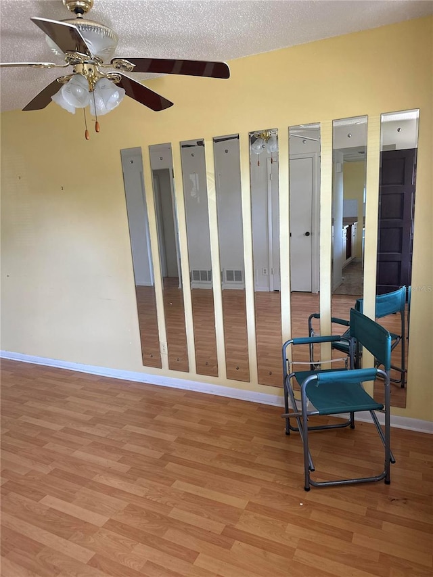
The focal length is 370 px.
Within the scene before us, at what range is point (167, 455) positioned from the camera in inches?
92.7

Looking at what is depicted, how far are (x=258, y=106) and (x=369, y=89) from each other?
69 cm

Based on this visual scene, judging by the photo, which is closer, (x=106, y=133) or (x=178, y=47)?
(x=178, y=47)

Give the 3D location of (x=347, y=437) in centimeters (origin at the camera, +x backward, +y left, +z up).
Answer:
(-242, -85, -97)

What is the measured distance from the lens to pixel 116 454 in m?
2.41

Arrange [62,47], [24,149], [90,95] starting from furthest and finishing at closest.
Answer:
[24,149] → [90,95] → [62,47]

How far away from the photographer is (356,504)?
1884 mm

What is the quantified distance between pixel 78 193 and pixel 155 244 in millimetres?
904

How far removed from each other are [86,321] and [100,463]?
157 cm

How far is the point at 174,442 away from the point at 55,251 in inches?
85.2

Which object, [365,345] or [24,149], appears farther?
[24,149]

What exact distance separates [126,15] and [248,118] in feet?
3.23

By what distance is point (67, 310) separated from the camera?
3.67 meters

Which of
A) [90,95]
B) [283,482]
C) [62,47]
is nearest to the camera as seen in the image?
[62,47]

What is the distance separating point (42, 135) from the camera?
3.36 meters

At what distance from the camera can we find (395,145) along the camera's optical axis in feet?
7.29

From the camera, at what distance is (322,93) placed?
2330 millimetres

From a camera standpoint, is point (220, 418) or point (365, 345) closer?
point (365, 345)

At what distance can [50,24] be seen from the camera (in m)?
1.25

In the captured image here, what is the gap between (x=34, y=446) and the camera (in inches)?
101

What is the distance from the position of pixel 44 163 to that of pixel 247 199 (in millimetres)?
2019

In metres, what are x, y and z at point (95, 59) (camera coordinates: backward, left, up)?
(-1.59, 0.52, 0.98)

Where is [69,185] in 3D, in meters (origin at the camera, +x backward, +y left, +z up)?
(-3.35, 1.32, 0.93)
